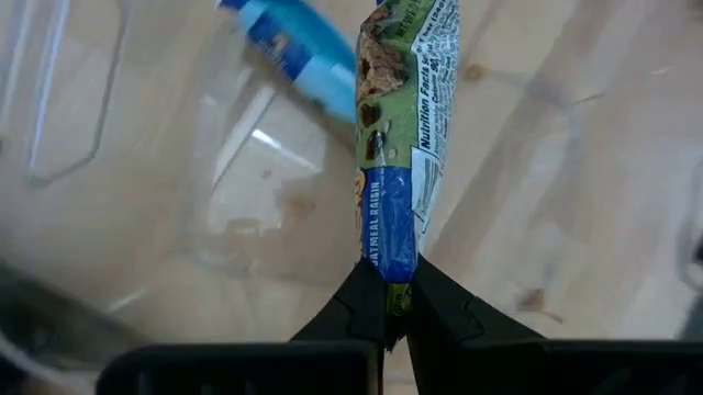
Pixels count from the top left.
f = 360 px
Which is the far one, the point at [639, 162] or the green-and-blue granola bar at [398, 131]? the point at [639, 162]
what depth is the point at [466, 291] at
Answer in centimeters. 8 centimetres
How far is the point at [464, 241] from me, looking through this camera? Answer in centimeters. 22 centimetres
